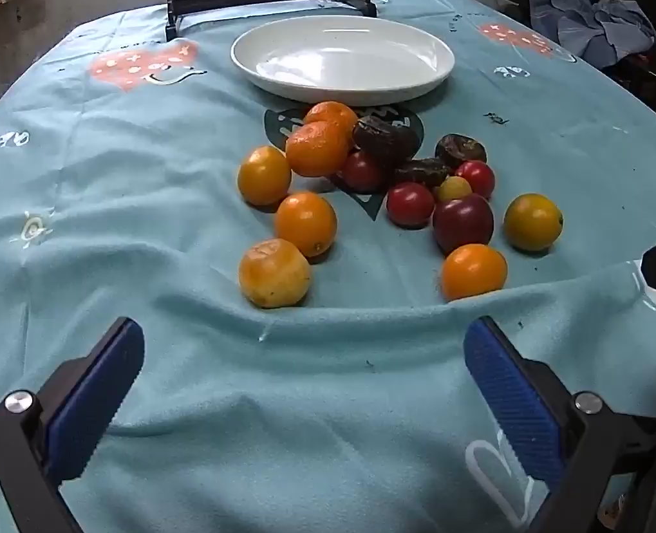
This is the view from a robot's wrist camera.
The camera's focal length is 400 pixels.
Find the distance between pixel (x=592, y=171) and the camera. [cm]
29.7 cm

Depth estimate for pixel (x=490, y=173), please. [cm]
26.6 cm

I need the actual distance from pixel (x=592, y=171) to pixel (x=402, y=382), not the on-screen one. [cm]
27.3 cm

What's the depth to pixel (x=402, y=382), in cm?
18.0 cm

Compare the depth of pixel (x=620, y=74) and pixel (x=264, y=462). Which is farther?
pixel (x=620, y=74)

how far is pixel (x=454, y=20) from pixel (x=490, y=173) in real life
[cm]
46.1 cm

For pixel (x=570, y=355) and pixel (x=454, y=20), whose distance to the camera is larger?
pixel (x=454, y=20)

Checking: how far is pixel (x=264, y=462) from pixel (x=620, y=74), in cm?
125.1 cm

